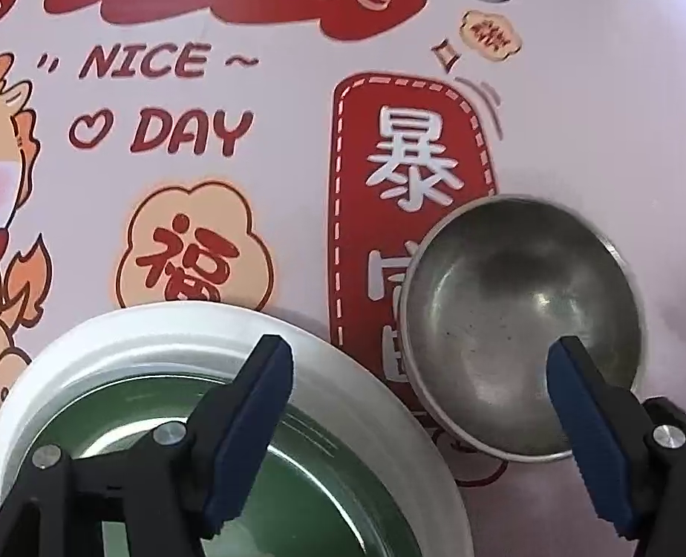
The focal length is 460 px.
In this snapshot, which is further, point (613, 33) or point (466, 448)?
point (613, 33)

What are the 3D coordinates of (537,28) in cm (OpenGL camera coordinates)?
(15.6, 20.6, -31.1)

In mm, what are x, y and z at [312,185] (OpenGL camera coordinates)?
(-17, 49, -239)

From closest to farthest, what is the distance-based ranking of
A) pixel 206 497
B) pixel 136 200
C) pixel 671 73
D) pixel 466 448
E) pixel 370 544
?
pixel 206 497
pixel 370 544
pixel 466 448
pixel 136 200
pixel 671 73

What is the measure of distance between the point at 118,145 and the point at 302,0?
170mm

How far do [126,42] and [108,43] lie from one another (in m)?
0.02

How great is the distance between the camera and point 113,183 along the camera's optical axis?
227mm

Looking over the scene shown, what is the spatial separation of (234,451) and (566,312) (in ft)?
0.52

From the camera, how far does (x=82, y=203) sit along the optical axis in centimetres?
22.1

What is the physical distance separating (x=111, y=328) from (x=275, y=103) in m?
0.16

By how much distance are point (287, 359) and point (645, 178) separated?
11.40 inches

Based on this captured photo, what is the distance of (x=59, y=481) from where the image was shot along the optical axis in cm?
6.7

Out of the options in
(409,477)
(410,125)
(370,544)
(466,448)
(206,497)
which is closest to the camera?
(206,497)

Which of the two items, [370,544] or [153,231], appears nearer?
[370,544]

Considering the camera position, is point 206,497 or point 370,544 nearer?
point 206,497

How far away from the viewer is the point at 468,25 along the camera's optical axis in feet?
0.98

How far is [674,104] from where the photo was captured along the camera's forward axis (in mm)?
305

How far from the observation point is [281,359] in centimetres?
11.5

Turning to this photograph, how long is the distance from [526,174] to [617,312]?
0.12 m

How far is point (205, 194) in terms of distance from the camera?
23.1 centimetres

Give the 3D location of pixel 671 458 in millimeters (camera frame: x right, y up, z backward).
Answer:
(56, -34, -61)

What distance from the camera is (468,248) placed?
182 mm

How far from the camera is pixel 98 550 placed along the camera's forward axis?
7.0cm
